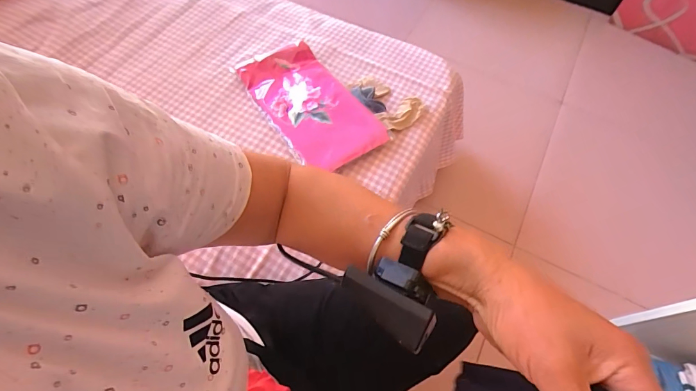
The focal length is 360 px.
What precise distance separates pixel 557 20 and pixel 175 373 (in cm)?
167.9

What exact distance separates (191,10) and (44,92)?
34.24 inches

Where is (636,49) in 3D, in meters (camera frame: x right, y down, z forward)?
(1.085, -0.548, 1.353)

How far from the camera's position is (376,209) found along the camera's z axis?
0.292m

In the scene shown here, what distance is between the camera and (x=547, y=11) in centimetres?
141.3

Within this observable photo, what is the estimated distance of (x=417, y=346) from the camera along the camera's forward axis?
238 mm

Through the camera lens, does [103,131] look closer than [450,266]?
Yes

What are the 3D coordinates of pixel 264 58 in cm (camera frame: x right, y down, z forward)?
(-18.5, -30.4, 79.5)

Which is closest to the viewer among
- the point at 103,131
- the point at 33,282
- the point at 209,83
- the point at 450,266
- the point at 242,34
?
the point at 33,282

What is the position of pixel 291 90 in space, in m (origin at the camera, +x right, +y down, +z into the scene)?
(-0.120, -0.222, 0.761)

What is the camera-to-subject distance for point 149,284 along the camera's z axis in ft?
0.648

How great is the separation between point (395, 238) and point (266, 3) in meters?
0.866

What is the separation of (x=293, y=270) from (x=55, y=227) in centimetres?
47.9

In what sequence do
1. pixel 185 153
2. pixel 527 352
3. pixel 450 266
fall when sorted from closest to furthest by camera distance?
pixel 527 352
pixel 185 153
pixel 450 266

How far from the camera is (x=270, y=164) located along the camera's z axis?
0.322 m

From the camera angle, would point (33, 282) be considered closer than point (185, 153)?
Yes

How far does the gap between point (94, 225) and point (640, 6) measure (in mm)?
1759

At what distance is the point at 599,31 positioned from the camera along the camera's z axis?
4.455ft

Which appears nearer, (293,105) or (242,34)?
(293,105)

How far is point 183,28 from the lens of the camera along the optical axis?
857 millimetres

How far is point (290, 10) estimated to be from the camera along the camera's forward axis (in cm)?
90.3

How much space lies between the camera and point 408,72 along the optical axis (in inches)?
32.29

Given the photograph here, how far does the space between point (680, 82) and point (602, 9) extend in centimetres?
42.3
